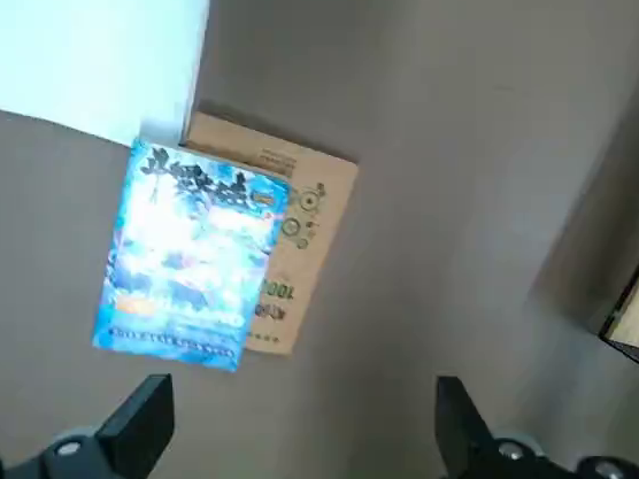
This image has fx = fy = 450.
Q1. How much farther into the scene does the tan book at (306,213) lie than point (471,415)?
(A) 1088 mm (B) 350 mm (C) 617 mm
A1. (B) 350 mm

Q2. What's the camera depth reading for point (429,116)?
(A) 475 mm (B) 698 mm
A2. (A) 475 mm

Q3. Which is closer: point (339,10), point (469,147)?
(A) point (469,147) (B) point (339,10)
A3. (B) point (339,10)

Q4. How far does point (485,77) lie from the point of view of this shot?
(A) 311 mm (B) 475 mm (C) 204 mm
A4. (B) 475 mm

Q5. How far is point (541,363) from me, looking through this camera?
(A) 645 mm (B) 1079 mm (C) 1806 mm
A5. (A) 645 mm

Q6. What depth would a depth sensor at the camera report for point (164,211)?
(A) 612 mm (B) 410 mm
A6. (B) 410 mm

